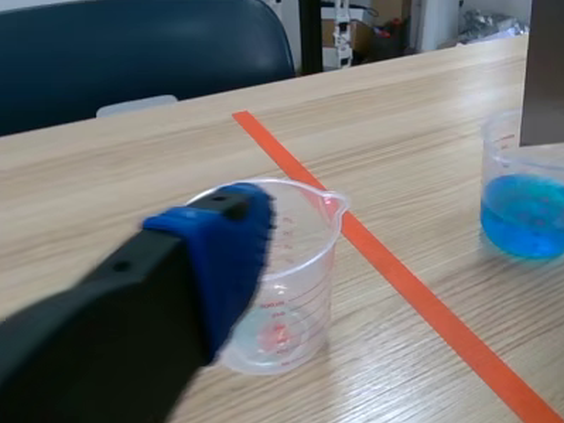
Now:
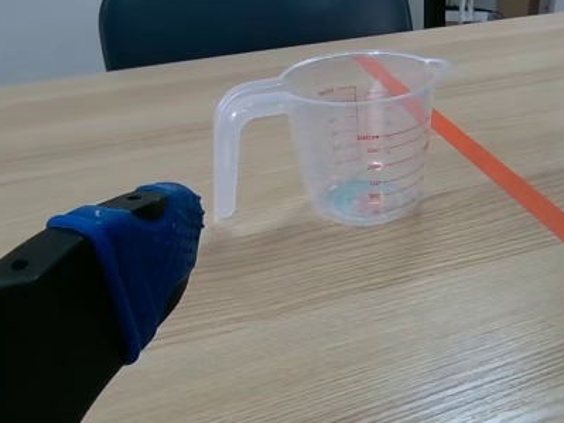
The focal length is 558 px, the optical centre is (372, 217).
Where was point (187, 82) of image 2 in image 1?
[48, 163]
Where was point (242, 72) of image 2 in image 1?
[112, 145]
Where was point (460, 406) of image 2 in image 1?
out of view
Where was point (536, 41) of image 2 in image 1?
[420, 91]
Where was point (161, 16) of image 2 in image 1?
[7, 68]
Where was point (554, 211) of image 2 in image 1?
[460, 328]
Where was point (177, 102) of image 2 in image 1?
[38, 195]
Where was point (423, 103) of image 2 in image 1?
[327, 258]
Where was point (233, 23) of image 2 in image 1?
[96, 71]
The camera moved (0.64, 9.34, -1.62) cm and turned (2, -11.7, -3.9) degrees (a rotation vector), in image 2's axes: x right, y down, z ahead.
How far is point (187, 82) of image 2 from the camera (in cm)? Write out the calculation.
In image 1: (48, 163)
Lens distortion: small
Corrected for the turn = (48, 163) rotated by (-2, 11.7, 3.9) degrees = (190, 170)
Disparity in y = 170 - 82 = 88 px
Pixels from centre = 170 - 217 = -47 px
Depth = (focal length · move down - pixels from centre · move ahead) / disparity = (558 · 9.34 - (-47) · (-1.62)) / 88 = (5211.72 - 76.14) / 88 = 5135.58 / 88 = 58.4 cm
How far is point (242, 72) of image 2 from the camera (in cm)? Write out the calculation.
In image 1: (112, 145)
Lens distortion: small
Corrected for the turn = (112, 145) rotated by (-2, 11.7, 3.9) degrees = (245, 156)
Disparity in y = 156 - 72 = 84 px
Pixels from centre = 156 - 217 = -61 px
Depth = (focal length · move down - pixels from centre · move ahead) / disparity = (558 · 9.34 - (-61) · (-1.62)) / 84 = (5211.72 - 98.82) / 84 = 5112.9 / 84 = 60.9 cm
